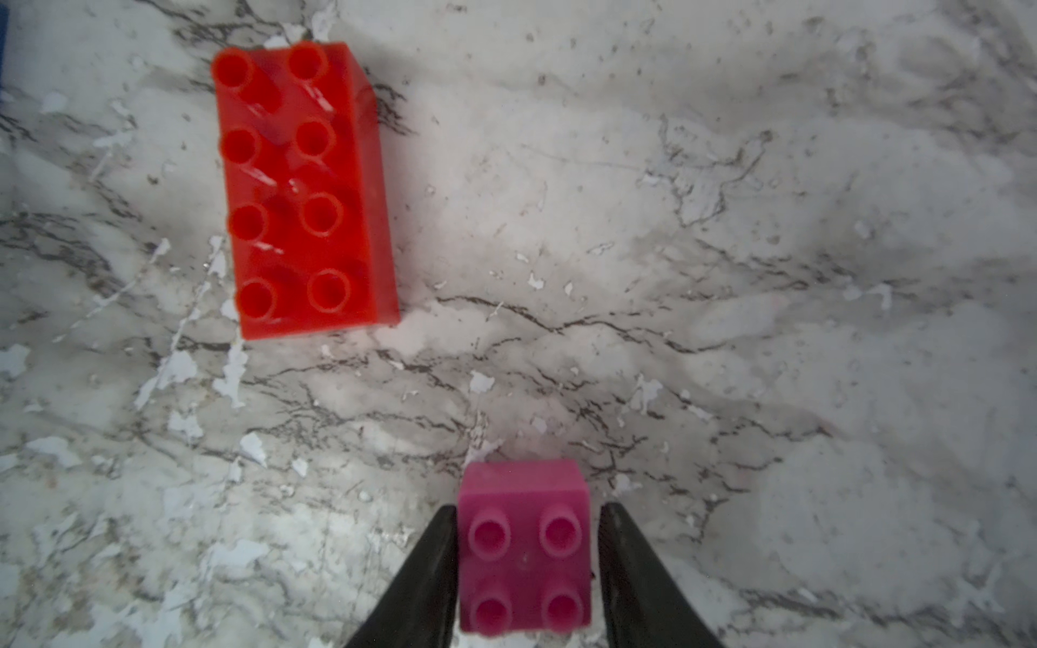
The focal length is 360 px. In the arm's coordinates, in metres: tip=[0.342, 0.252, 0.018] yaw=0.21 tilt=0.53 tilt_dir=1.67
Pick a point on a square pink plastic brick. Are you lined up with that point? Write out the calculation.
Square pink plastic brick: pixel (524, 503)
Where the gripper would land: (522, 529)
Offset right in the image ≈ -0.001 m
Offset up in the image ≈ 0.011 m
Image right, in the arm's axes = (cos(yaw), sin(yaw)) = (cos(0.21), sin(0.21)) = (0.978, 0.208)
Image up, in the arm's axes = (-sin(yaw), cos(yaw)) = (-0.208, 0.978)
Move = offset right × image right + offset up × image up = -0.001 × (0.978, 0.208) + 0.011 × (-0.208, 0.978) = (-0.003, 0.011) m
Target = tip + move = (0.342, 0.252) + (-0.003, 0.011) = (0.339, 0.263) m
Length of the move = √((-0.003)² + 0.011²) = 0.011 m
Lined up (within 0.02 m)? 0.011 < 0.02, so yes
